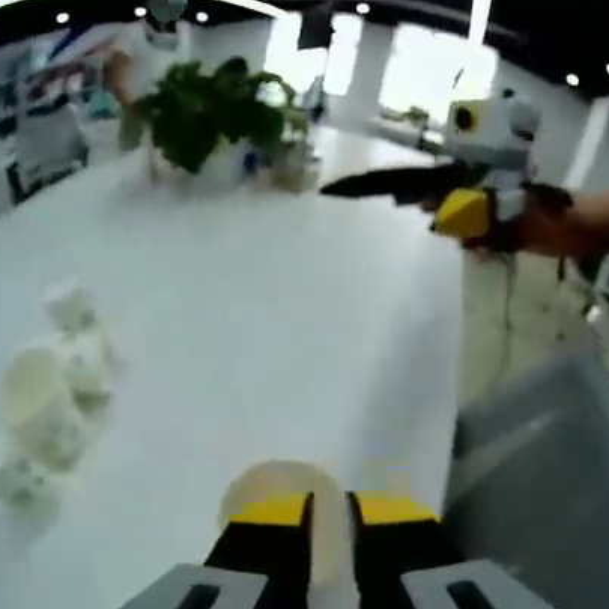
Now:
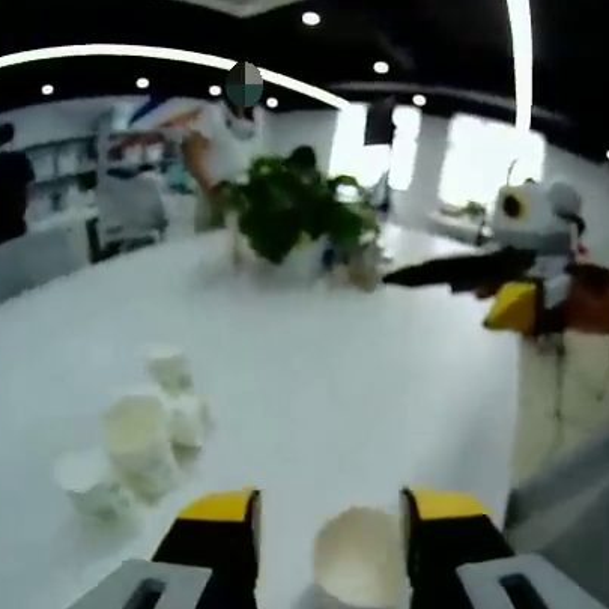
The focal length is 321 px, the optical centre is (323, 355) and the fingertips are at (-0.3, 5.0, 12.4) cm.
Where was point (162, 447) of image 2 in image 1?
[60, 404]
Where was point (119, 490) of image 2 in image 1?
[29, 467]
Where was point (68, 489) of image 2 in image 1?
out of view
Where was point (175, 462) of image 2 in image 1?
[80, 416]
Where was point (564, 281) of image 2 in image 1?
[518, 196]
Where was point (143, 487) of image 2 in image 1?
[54, 454]
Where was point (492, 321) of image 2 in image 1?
[437, 227]
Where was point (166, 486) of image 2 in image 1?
[75, 446]
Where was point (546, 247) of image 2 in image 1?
[501, 162]
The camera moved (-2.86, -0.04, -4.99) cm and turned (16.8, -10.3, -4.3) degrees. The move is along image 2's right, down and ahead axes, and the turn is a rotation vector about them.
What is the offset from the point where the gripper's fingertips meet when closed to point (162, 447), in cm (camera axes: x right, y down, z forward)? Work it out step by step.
In image 1: (60, 404)
Lens distortion: too large to triangulate
Depth ≈ 25.2 cm
Right of the camera ≈ -14.4 cm
Down from the camera ≈ 8.3 cm
Offset = (right, down, depth) − fingertips = (-14.4, 8.3, 25.2) − (-0.3, 5.0, 12.4) = (-14.1, 3.3, 12.8) cm
Would the fingertips close on that exact spot? no
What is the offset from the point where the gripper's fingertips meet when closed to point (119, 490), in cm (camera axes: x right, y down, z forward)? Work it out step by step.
In image 1: (29, 467)
Lens distortion: too large to triangulate
Depth ≈ 20.6 cm
Right of the camera ≈ -16.8 cm
Down from the camera ≈ 11.1 cm
Offset = (right, down, depth) − fingertips = (-16.8, 11.1, 20.6) − (-0.3, 5.0, 12.4) = (-16.5, 6.1, 8.2) cm
Would the fingertips close on that exact spot? no
